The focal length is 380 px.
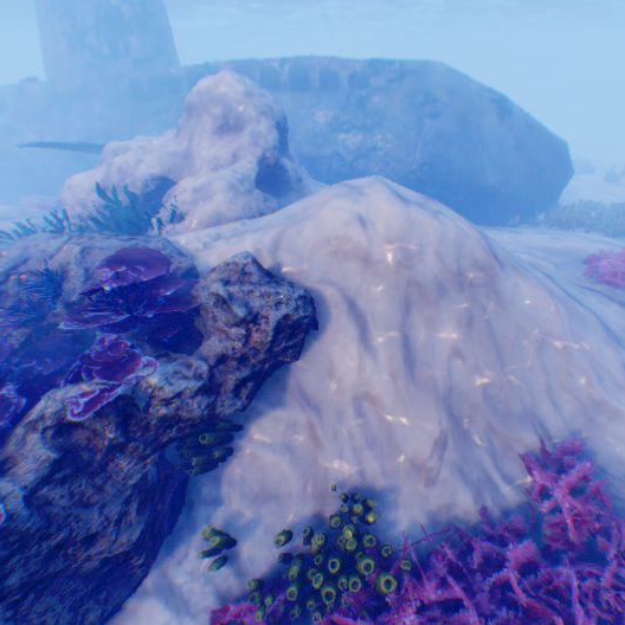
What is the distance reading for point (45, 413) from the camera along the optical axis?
454 centimetres

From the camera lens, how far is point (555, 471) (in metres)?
5.68

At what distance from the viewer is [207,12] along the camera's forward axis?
41.2 meters

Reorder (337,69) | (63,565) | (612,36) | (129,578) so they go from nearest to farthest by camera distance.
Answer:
(63,565)
(129,578)
(337,69)
(612,36)

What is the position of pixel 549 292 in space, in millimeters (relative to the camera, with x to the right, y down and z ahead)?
(4492, -368, 6844)

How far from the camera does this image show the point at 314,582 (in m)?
4.56

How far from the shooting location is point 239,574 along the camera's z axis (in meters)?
5.05

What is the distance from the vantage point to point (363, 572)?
452cm

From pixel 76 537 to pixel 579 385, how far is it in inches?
296

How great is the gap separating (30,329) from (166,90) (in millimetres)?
16938

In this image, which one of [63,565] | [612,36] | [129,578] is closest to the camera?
[63,565]

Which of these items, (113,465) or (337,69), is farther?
(337,69)

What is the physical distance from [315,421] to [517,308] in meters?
3.83

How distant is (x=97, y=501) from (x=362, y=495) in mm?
3312

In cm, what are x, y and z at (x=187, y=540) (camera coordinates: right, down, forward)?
(-173, 321, 546)

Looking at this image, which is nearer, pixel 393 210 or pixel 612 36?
pixel 393 210

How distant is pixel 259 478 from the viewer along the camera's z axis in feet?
18.5

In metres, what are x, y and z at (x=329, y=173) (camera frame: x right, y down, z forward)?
(0.77, -5.78, 15.75)

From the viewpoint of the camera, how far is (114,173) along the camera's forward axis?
11.5 meters

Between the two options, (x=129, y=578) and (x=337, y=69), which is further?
(x=337, y=69)

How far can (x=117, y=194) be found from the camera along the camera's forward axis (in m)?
10.7

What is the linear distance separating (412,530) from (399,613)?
40.4 inches

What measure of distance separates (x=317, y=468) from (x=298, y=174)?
8.77 m
